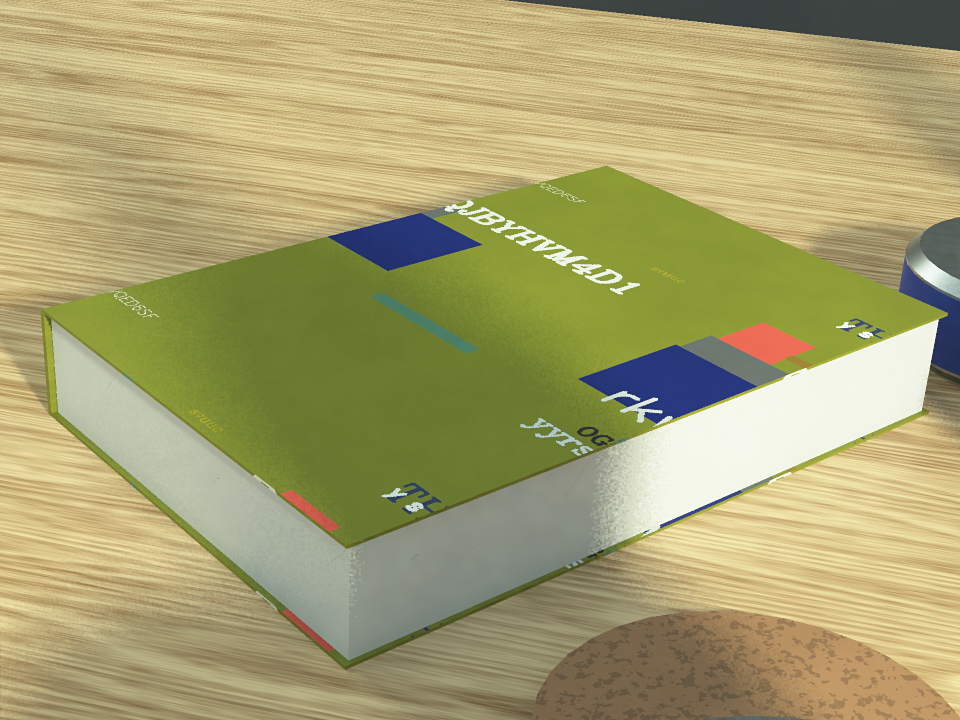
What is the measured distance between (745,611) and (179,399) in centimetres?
15.8

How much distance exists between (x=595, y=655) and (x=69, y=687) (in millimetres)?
125

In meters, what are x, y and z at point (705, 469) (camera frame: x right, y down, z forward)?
(0.063, 0.031, 0.470)

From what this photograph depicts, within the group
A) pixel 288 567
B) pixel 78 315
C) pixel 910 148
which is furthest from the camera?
pixel 910 148

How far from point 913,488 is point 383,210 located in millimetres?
261

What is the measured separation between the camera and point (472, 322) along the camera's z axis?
1.629 feet

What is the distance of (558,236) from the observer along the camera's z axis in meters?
0.559

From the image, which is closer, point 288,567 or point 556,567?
point 288,567

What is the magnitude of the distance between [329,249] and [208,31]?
1.250 feet

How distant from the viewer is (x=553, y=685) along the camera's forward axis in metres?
0.394

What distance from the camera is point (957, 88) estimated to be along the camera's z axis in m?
0.854

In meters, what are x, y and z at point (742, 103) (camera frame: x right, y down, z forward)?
(0.128, -0.125, 0.815)

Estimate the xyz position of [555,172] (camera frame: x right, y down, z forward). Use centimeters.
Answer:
(3.2, -8.0, 71.6)

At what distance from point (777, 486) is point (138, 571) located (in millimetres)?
184

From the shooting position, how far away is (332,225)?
65.2cm

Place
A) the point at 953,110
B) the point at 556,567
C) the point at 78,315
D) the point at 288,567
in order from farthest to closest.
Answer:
the point at 953,110
the point at 78,315
the point at 556,567
the point at 288,567

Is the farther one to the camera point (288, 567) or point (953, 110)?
point (953, 110)

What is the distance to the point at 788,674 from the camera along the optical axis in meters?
0.402

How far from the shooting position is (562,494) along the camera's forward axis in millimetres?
433

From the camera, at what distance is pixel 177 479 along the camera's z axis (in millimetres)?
453

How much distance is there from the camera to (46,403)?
51.3 cm

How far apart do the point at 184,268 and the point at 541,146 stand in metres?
0.201

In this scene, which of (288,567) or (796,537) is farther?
(796,537)
